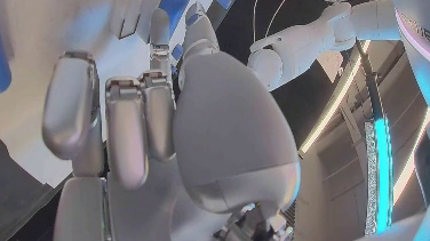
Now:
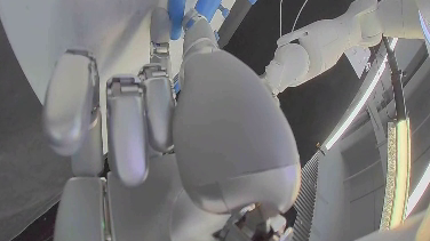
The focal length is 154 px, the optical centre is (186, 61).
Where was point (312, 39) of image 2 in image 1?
[286, 44]
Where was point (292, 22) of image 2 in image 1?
[265, 28]
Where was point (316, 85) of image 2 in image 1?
[290, 90]
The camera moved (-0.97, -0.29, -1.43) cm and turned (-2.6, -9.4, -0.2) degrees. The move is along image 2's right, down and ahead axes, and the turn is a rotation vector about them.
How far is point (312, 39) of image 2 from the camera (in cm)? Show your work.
In image 1: (286, 44)
Lens distortion: too large to triangulate
Depth by eye ≈ 30.4 cm
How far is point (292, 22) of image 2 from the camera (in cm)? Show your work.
In image 1: (265, 28)
Lens distortion: too large to triangulate
Depth by eye ≈ 65.7 cm
